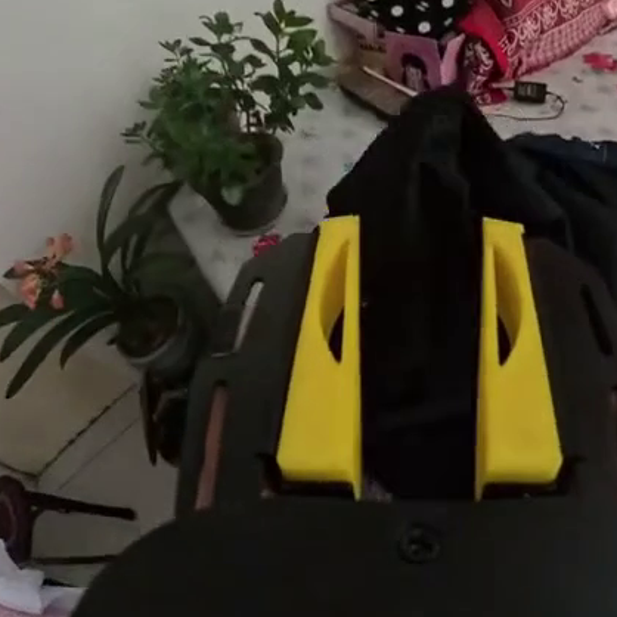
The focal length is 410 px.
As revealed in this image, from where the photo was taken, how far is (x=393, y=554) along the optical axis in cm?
5.2

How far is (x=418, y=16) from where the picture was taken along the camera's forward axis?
3.175ft

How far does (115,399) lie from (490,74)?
1781mm

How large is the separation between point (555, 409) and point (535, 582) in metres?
0.032

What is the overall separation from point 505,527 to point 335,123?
116.1 centimetres

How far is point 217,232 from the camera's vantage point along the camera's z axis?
3.098 feet

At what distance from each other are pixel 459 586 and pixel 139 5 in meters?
1.316

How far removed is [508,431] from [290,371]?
4.2cm

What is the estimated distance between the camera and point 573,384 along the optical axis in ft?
0.222

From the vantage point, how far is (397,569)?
5.1 cm

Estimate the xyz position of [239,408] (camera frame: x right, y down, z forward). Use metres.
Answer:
(-0.013, 0.019, 0.080)

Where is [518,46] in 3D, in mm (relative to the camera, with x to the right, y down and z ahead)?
(592, -769, 944)

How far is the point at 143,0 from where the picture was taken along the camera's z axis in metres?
0.923

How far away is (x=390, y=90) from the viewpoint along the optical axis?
1.051 m

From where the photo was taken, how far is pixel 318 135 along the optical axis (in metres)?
1.064

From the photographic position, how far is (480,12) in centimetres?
88.4

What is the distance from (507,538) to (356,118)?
3.802 feet

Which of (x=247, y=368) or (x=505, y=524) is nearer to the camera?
(x=505, y=524)

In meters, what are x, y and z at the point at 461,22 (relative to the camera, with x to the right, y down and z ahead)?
(0.385, -0.778, 0.898)
